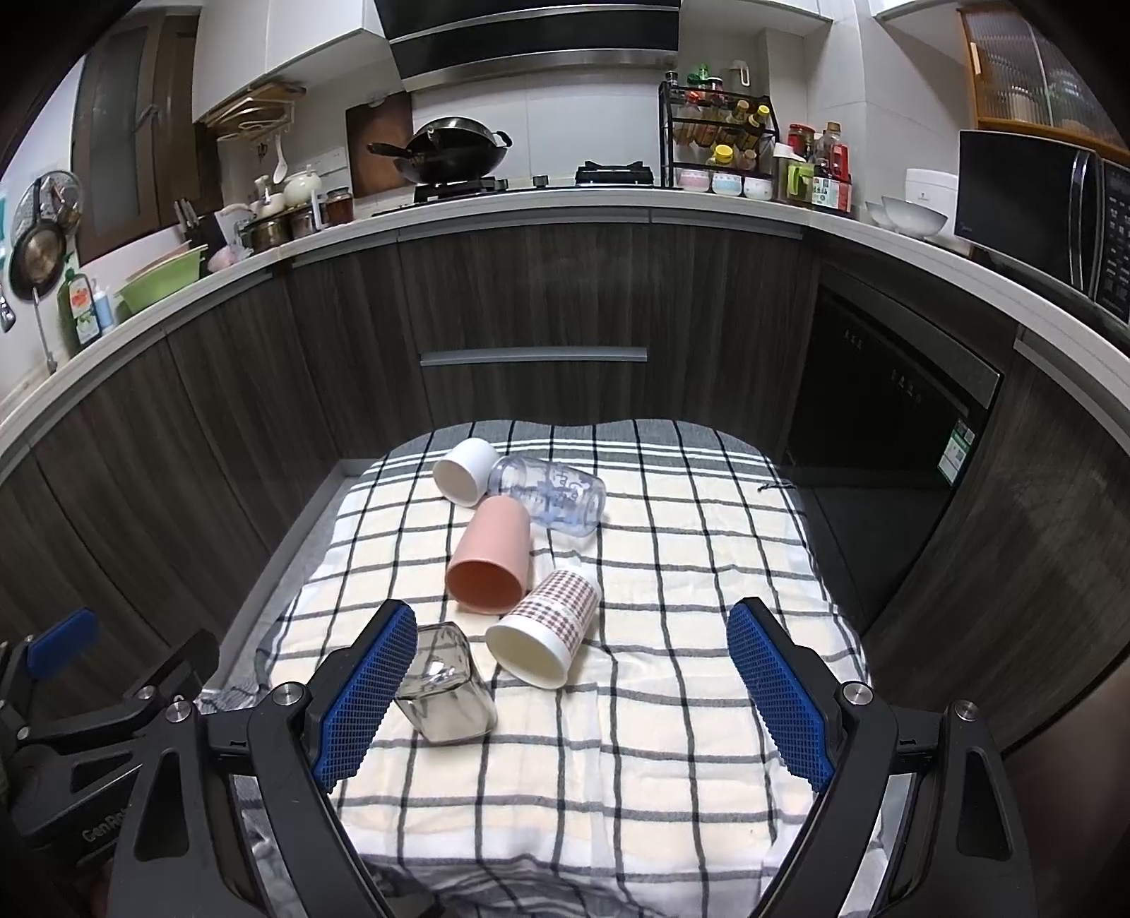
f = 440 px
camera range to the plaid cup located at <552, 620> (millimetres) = 325
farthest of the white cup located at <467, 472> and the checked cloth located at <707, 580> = white cup
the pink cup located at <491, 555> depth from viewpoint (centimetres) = 37
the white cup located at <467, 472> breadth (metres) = 0.09
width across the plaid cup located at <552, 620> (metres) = 0.06
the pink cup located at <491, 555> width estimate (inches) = 3
